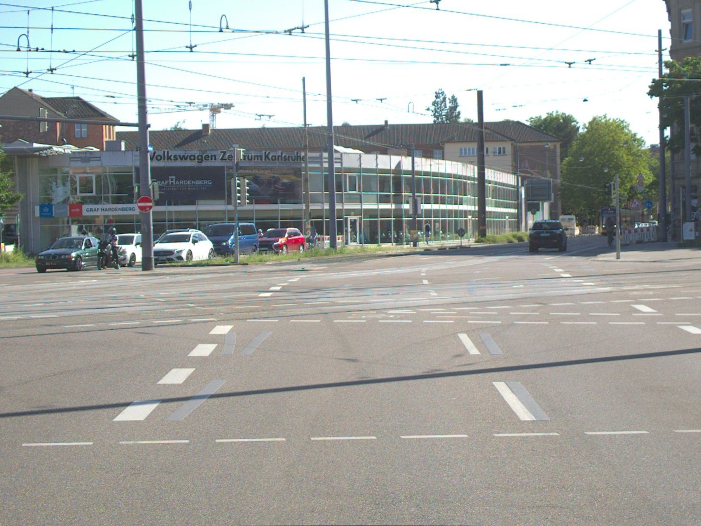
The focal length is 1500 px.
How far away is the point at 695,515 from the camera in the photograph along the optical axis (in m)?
8.23

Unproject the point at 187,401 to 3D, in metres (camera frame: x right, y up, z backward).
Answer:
(-1.50, -1.27, -13.80)

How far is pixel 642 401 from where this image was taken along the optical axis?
13.8m

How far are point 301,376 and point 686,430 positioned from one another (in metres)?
5.15

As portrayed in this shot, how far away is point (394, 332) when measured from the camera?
2127cm

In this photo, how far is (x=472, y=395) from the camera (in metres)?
14.2

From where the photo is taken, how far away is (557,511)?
835 centimetres

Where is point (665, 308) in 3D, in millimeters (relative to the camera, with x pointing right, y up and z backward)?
(5444, -784, -25912)

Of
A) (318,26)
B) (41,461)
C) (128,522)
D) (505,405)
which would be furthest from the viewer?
(318,26)

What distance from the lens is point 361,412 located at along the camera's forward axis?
12889 mm

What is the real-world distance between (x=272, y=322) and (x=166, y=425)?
35.8ft

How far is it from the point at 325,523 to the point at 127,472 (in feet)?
7.47

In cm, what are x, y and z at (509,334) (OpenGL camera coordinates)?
(223, -100, -2104)

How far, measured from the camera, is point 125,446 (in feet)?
35.8

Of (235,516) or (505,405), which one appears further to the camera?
(505,405)

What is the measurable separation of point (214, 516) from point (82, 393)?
21.5ft

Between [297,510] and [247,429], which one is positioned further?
[247,429]

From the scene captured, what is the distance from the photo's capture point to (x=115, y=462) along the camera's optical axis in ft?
33.4

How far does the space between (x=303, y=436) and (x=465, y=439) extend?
1.22 m

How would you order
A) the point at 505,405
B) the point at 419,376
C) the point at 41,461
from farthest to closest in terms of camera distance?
the point at 419,376, the point at 505,405, the point at 41,461

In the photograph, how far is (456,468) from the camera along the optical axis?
9971 millimetres

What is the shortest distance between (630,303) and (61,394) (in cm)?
1489

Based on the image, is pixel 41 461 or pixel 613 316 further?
pixel 613 316
